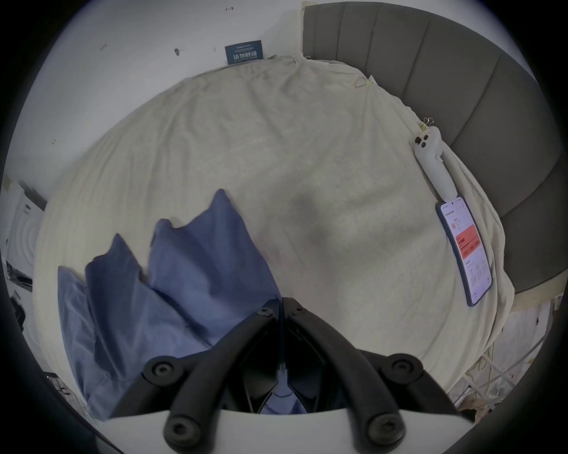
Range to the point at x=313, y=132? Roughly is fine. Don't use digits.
Nine inches

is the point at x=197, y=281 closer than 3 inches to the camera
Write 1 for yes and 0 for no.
0

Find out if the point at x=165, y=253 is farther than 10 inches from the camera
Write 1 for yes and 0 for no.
0

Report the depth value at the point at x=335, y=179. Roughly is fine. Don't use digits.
Eight inches

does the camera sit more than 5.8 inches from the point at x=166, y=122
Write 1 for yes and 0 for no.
1

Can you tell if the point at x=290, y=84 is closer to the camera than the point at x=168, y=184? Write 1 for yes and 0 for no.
0

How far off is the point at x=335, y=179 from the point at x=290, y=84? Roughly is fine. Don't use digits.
Twelve inches

